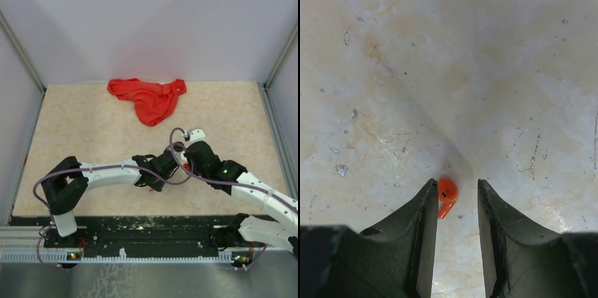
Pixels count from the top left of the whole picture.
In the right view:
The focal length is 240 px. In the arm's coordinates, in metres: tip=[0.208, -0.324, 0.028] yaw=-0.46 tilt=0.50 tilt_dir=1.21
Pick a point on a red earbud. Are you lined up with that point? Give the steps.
Red earbud: at (448, 195)
Where the gripper would land: (459, 169)
Error right in the image ≈ -0.007 m
Error up in the image ≈ -0.017 m
Image right, in the arm's axes = (cos(yaw), sin(yaw)) = (cos(-0.46), sin(-0.46)) = (0.896, -0.444)
Image up, in the arm's axes = (-sin(yaw), cos(yaw)) = (0.444, 0.896)
Move = error right × image right + error up × image up = -0.007 × (0.896, -0.444) + (-0.017) × (0.444, 0.896) = (-0.014, -0.012) m
New position = tip + move = (0.208, -0.324) + (-0.014, -0.012) = (0.194, -0.336) m
Length of the move = √((-0.014)² + (-0.012)²) = 0.018 m
Lined up (within 0.02 m)? 0.018 < 0.02, so yes
